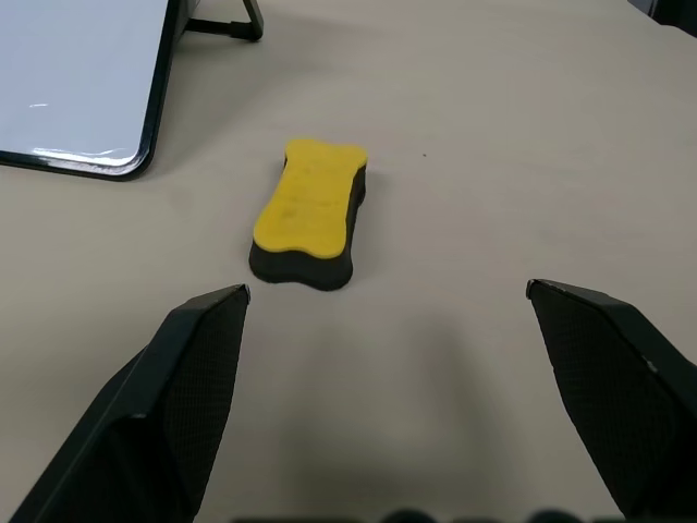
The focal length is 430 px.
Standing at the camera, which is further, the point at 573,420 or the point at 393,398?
the point at 393,398

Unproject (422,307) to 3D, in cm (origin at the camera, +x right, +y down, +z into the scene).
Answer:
(2.8, 1.7, 15.4)

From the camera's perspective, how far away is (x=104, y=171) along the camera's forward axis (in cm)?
18.6

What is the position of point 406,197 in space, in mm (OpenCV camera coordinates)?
(29, -29, 197)

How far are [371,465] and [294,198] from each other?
95 mm

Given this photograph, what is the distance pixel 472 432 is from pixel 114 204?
0.529ft

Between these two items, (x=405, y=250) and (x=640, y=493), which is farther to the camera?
(x=405, y=250)

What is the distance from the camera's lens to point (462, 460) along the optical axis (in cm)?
11.7

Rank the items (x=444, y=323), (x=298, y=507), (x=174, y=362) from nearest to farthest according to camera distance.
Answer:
1. (x=174, y=362)
2. (x=298, y=507)
3. (x=444, y=323)

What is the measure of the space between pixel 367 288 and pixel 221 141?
0.111 meters

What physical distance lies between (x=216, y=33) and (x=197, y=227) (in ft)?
0.584

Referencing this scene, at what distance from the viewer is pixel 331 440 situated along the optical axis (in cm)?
11.5

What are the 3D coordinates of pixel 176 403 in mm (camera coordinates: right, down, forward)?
(-25, 21, 64)

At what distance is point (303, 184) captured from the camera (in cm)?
16.7

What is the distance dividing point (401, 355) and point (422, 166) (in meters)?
0.112

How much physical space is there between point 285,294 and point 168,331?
0.084 meters

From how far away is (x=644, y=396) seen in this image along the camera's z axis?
6.4 cm

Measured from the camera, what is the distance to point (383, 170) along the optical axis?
209 millimetres

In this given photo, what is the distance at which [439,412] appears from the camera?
12.6cm

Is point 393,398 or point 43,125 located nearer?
point 393,398

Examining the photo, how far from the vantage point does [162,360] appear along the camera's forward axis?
0.215 ft

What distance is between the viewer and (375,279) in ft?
0.535

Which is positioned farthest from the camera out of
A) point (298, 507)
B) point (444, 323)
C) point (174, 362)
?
point (444, 323)
